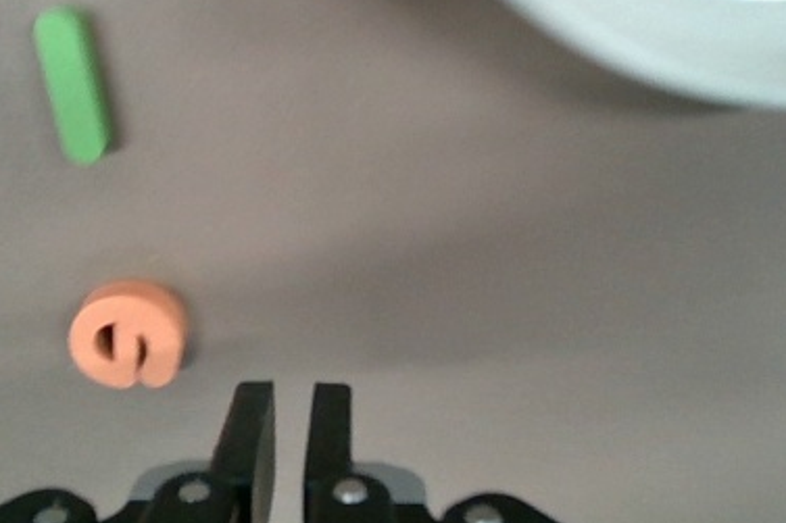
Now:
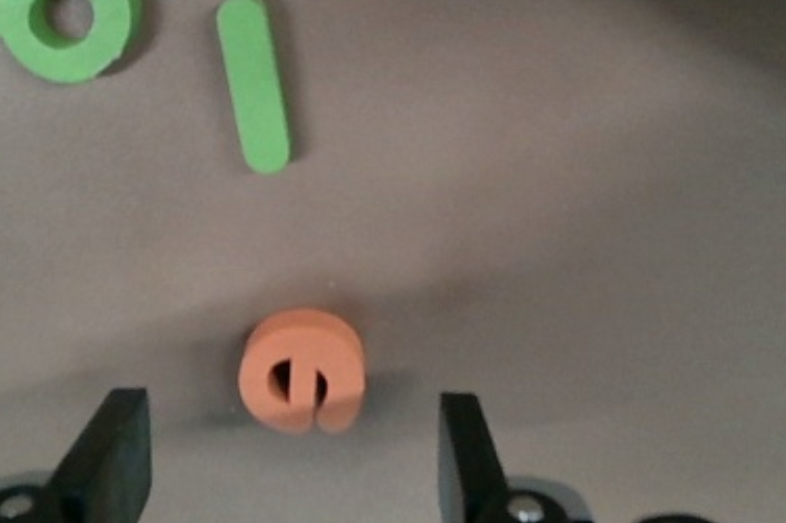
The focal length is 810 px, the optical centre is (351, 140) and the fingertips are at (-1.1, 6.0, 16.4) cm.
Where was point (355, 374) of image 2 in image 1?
[173, 337]
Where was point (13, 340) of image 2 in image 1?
out of view
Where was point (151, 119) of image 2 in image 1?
out of view
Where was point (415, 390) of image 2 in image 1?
[228, 350]
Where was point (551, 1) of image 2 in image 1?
[329, 13]
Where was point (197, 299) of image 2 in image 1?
[33, 270]
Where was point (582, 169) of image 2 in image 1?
[367, 163]
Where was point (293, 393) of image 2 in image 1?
[117, 353]
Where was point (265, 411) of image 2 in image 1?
[93, 369]
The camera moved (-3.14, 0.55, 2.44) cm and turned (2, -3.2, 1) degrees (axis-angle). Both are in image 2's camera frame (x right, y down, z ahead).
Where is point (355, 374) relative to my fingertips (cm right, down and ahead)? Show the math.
In image 1: (173, 337)
Lens distortion: small
Without the rotation = (173, 337) rotated by (-2, 3.2, -1) degrees = (222, 368)
Parallax in x = 222 - 355 = -133 px
Pixels from centre = 222 - 351 = -129 px
Depth = (focal length · move right - pixels from centre · move ahead) / parallax = (810 · (-3.14) - (-129) · 2.44) / (-133) = (-2543.4 - (-314.76)) / (-133) = -2228.64 / (-133) = 16.8 cm
Right of the camera = (x - centre x) · depth / focal length = (355 - 351) · 16.8 / 810 = 0.1 cm
Down from the camera = (y - centre y) · depth / focal length = (374 - 140) · 16.8 / 810 = 4.9 cm
From the fingertips = (right, down, depth) - fingertips = (0.1, 4.9, 16.8) - (-1.1, 6.0, 16.4) = (1.2, -1.1, 0.4) cm
Between the fingers? maybe
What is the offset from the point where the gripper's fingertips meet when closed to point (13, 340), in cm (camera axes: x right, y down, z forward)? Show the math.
In image 1: out of view, so can't triangulate
Depth ≈ 16.7 cm
Right of the camera = (x - centre x) · depth / focal length = (13 - 351) · 16.7 / 810 = -7.0 cm
Down from the camera = (y - centre y) · depth / focal length = (340 - 140) · 16.7 / 810 = 4.1 cm
From the fingertips = (right, down, depth) - fingertips = (-7.0, 4.1, 16.7) - (-1.1, 6.0, 16.4) = (-5.9, -1.9, 0.3) cm
Between the fingers? no
